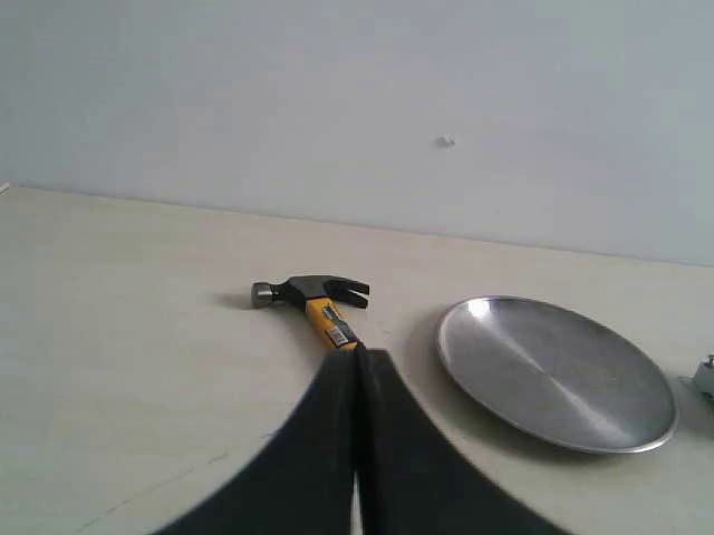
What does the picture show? It shows a hammer and an oval metal dish on a pale tabletop, seen from behind a dark gripper.
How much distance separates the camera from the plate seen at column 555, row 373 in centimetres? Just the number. 48.4
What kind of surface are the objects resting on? They are on a pale, flat tabletop.
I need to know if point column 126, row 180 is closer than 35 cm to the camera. No
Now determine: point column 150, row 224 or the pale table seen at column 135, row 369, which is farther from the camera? point column 150, row 224
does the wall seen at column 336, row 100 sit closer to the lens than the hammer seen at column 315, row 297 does No
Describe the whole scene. A hammer with a black head and an orange and black handle lies on a pale surface, next to an oval, silver metal dish. Part of a grey object shows at the right edge, and a plain light wall stands behind. Dark gripper parts rise from the bottom of the view, partly blocking it.
